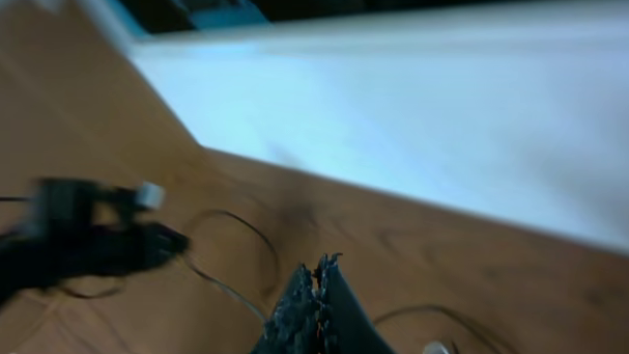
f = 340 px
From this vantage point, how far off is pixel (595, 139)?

From the lens, pixel (595, 139) is about 42.0 cm away.

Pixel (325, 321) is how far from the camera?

The range from the camera to pixel (325, 321) is 6.8 cm.

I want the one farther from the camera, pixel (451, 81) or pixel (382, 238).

As for pixel (451, 81) and pixel (382, 238), the farther away is pixel (382, 238).

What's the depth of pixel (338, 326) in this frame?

The photo places pixel (338, 326) at a depth of 6.5 cm.

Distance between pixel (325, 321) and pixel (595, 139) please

The straight-line distance between pixel (325, 321) and pixel (595, 139) is 49.9 cm.

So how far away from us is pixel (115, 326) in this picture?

In this image, the depth of pixel (115, 326) is roughly 77.6 cm.

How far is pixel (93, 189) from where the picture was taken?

The distance from the camera to pixel (93, 189) comes out to 40.5 cm.

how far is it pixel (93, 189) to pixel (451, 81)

A string stretched from pixel (93, 189) to pixel (451, 81) would measure 48.3 cm.

